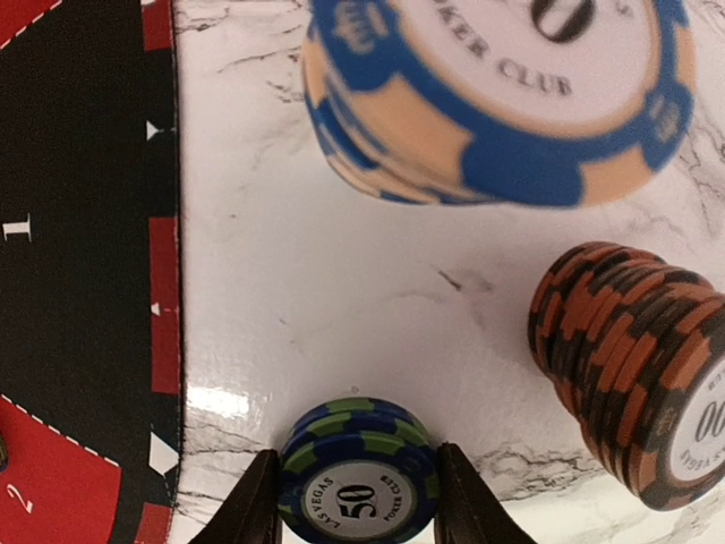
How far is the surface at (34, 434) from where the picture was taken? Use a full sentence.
The distance between the lens and the surface at (34, 434) is 92 mm.
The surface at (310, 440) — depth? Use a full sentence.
The camera depth at the surface at (310, 440) is 81 mm.
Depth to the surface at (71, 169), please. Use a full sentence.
The surface at (71, 169) is at a depth of 80 mm.
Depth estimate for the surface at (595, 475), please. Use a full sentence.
By my estimate, the surface at (595, 475) is 98 mm from the camera.
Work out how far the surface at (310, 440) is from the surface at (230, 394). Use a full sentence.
A straight line from the surface at (310, 440) to the surface at (230, 394) would be 24 mm long.
